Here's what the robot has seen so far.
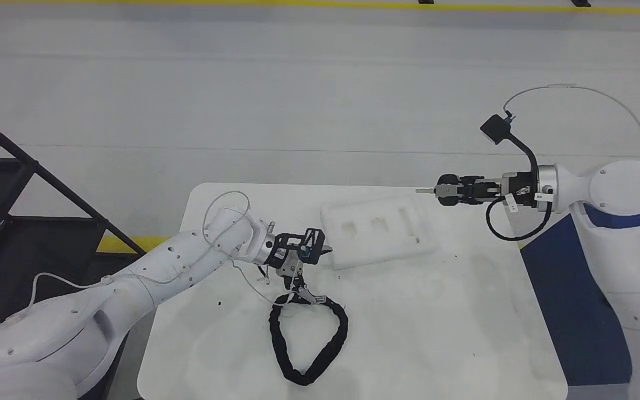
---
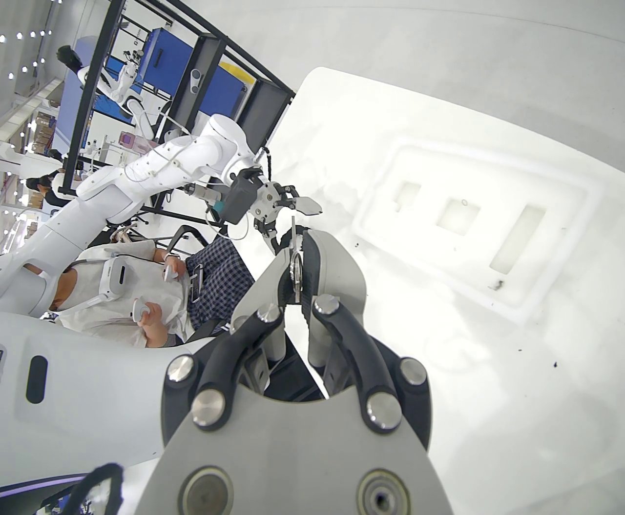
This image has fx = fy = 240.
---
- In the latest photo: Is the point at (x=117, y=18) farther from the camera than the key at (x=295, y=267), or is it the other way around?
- The point at (x=117, y=18)
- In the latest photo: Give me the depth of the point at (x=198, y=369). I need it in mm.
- 68 mm
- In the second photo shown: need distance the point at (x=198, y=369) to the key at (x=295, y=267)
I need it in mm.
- 58 mm
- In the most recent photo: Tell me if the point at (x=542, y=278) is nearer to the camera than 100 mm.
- No
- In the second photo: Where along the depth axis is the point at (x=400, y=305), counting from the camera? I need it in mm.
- 421 mm
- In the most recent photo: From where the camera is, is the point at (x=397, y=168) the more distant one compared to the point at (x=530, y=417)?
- Yes
